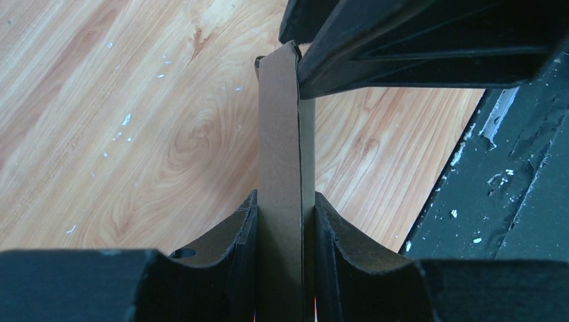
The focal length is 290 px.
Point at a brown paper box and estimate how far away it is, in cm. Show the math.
Pixel: (287, 115)
Edges: (259, 181), (314, 181)
Size in pixels = 314 - 259 = 55 px
Real size ≈ 2.2 cm
Depth = focal length × real size / size in pixels = 290 × 2.2 / 55 = 11.6 cm
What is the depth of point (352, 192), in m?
0.209
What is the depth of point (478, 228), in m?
0.216
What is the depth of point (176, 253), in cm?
7.4
